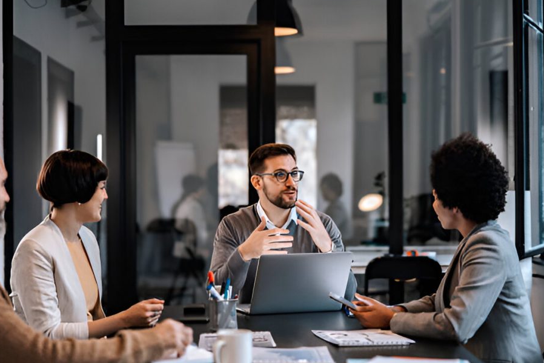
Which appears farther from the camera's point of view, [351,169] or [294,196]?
[351,169]

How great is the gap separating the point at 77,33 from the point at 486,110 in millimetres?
3317

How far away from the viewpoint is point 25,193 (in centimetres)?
477

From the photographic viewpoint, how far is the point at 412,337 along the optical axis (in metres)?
2.14

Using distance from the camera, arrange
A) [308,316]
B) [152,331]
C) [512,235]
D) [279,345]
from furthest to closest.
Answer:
[512,235] > [308,316] > [279,345] > [152,331]

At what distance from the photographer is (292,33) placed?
6.08 meters

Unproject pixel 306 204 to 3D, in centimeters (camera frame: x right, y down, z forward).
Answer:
(15, 10, 306)

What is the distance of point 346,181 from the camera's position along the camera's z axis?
7232 millimetres

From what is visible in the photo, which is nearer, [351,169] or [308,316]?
[308,316]

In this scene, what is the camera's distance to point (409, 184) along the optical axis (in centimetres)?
698

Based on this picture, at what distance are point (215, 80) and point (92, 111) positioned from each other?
2.93 ft

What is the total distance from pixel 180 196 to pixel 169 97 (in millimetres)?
688

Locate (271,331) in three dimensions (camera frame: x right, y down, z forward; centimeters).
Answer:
(0, 48, 227)

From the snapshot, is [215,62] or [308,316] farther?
[215,62]

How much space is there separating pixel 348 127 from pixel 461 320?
5.39 metres

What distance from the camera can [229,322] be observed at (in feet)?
7.31

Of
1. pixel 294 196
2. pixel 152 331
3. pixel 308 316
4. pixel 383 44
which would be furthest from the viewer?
pixel 383 44

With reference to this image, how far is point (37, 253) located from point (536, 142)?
3.29 m

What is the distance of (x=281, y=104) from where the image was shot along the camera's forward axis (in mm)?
7343

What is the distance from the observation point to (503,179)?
2.29 metres

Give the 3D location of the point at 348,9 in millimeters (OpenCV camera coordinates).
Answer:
(746, -1668, 6863)

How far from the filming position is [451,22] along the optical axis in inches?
247

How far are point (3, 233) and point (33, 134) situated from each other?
10.4 ft
